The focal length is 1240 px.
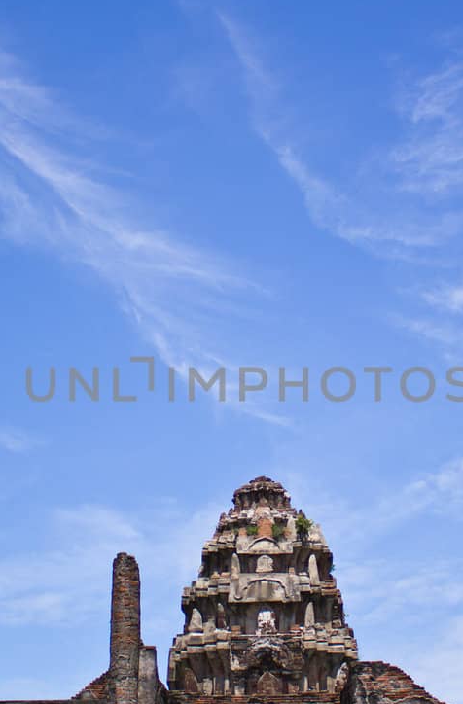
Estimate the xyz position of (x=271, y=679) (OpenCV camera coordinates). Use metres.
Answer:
(1.22, 9.92, 37.37)

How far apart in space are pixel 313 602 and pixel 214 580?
3647 millimetres

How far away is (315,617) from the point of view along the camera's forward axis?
42.6 m

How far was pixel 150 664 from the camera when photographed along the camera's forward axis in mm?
22131

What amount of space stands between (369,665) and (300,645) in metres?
19.2

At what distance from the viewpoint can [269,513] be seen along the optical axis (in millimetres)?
45644

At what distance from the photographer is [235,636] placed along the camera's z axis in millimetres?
41297

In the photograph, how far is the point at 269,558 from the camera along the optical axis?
1728 inches

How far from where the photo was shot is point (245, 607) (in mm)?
42901

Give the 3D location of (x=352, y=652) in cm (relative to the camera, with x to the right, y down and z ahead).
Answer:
(392, 977, 4000)

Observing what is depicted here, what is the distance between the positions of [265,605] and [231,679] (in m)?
3.67

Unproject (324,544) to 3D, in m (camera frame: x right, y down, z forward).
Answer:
(3.34, 6.94, 44.54)

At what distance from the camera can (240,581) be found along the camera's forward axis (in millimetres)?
43359

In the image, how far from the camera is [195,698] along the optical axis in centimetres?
2264

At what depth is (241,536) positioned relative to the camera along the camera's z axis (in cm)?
4483

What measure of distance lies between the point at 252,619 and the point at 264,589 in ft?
3.71
